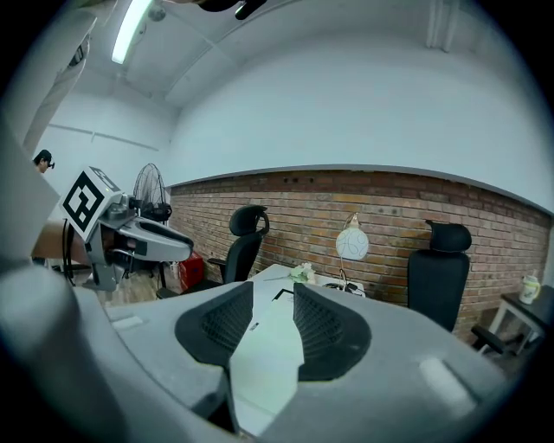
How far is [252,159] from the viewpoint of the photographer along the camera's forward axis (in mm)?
907

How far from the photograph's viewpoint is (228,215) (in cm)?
121.2

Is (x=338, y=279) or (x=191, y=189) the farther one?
(x=191, y=189)

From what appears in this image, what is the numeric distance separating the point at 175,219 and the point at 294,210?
205.2 cm

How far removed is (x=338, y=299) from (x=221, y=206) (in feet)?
4.395

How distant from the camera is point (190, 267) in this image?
49.39 inches

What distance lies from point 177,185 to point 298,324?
2262mm

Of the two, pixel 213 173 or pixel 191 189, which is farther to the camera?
pixel 191 189

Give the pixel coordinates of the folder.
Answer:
[267, 356]

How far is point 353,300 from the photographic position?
6.8 centimetres

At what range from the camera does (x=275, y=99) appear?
0.804 m

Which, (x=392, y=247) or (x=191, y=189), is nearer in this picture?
(x=392, y=247)

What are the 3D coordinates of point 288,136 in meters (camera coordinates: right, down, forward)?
(0.092, -0.539, 0.765)

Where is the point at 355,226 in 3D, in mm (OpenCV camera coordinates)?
(321, 30, 470)

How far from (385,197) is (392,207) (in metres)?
0.069

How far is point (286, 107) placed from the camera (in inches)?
30.17

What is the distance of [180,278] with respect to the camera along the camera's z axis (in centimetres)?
142.4

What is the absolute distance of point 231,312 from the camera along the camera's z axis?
7.7 centimetres
